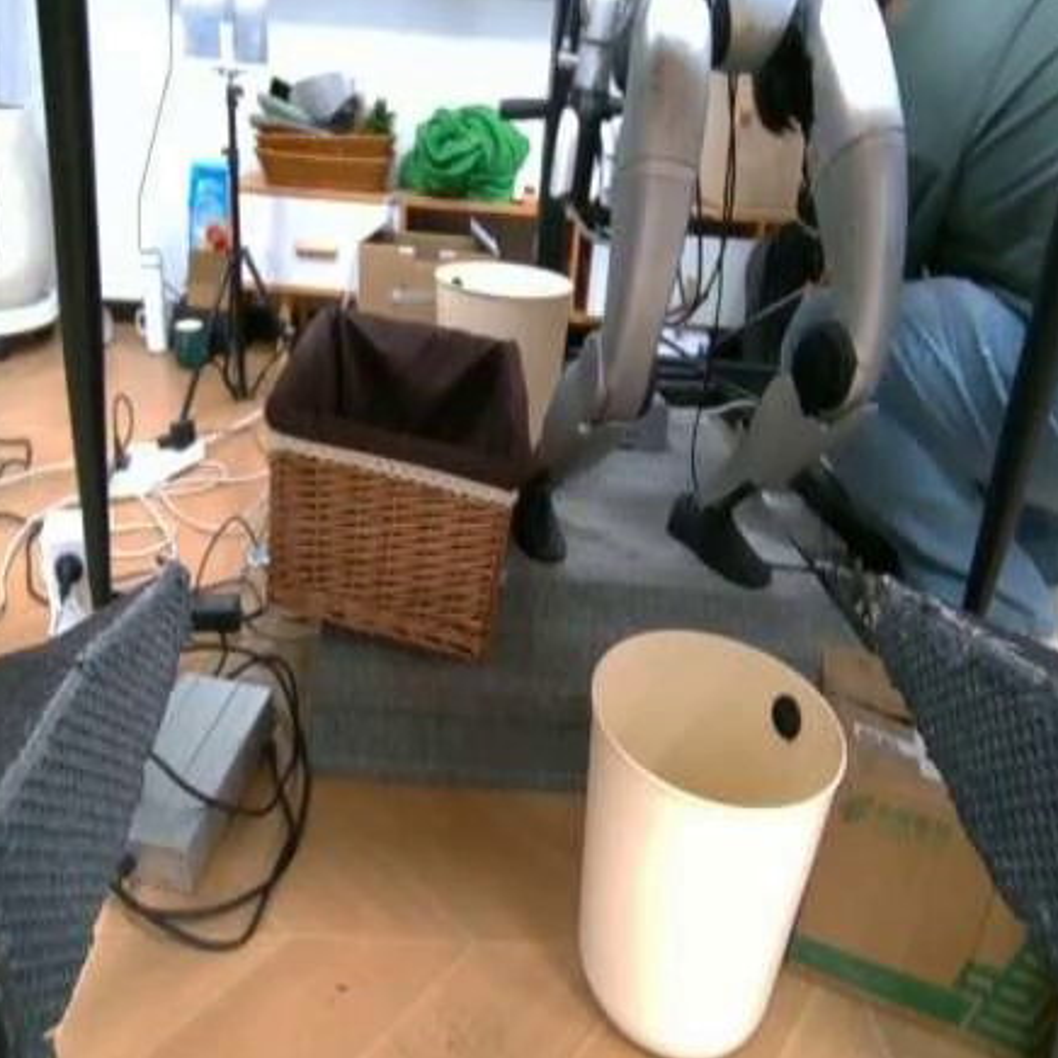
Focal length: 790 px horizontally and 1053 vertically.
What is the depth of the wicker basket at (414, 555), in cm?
98.8
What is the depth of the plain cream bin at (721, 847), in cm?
67.9
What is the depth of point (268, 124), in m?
2.19
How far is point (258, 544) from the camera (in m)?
1.50
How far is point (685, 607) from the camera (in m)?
1.19
